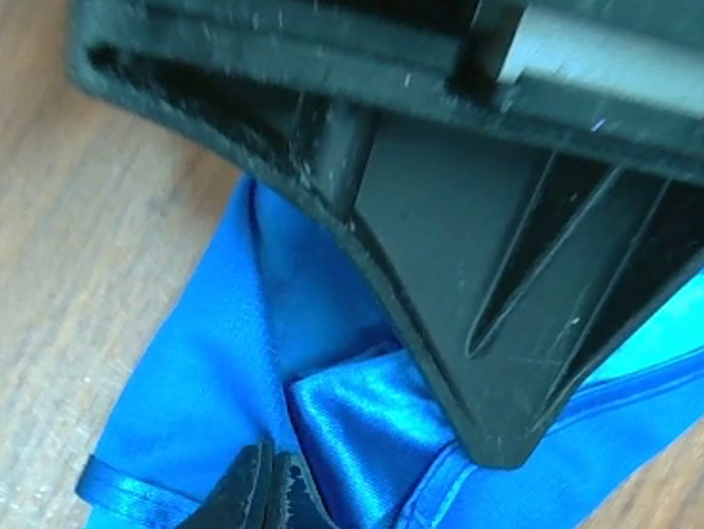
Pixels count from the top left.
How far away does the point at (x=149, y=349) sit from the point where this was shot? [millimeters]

163 mm.

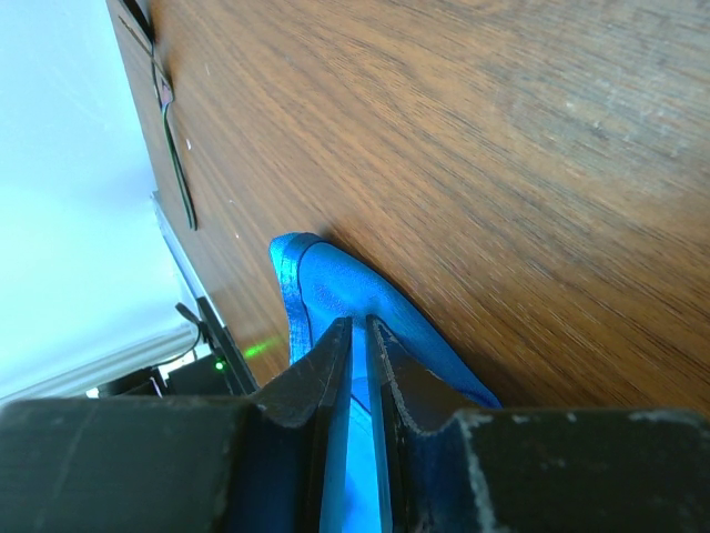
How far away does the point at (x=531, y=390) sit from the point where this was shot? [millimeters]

101 mm.

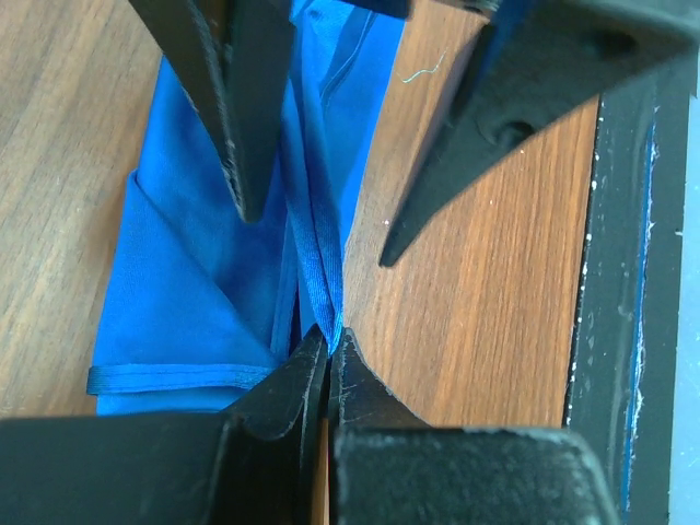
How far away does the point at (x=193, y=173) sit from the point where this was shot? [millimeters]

174 mm.

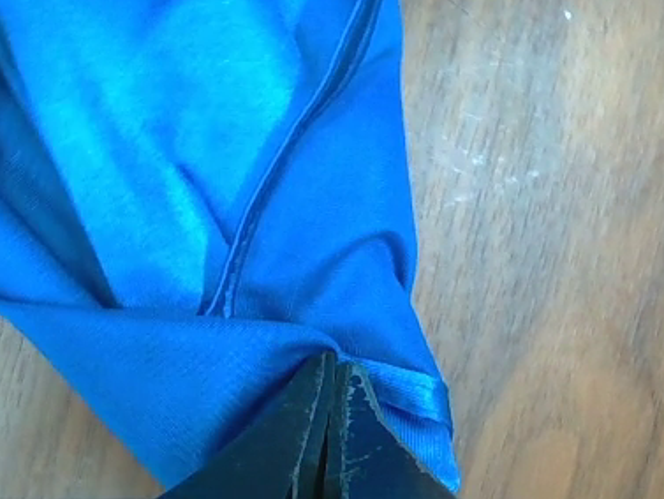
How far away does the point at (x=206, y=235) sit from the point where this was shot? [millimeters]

147 mm.

